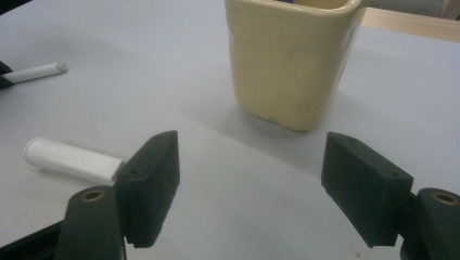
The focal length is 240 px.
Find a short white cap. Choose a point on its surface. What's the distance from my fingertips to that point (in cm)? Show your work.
Where the fingertips would meet: at (248, 143), depth ≈ 11.2 cm
Short white cap: at (71, 159), depth ≈ 19.3 cm
Forward = object depth - fingertip depth = 19.3 - 11.2 = 8.1 cm
Right of the fingertips ≈ -14.0 cm
Down from the fingertips ≈ 1.8 cm
Straight-line distance = sqrt(forward^2 + right^2 + down^2) = sqrt(8.1^2 + (-14.0)^2 + 1.8^2) = 16.3 cm
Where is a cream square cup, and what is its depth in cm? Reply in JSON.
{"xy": [290, 60], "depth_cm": 15.4}
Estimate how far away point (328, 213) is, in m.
0.169
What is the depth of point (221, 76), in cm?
27.2
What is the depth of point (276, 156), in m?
0.202
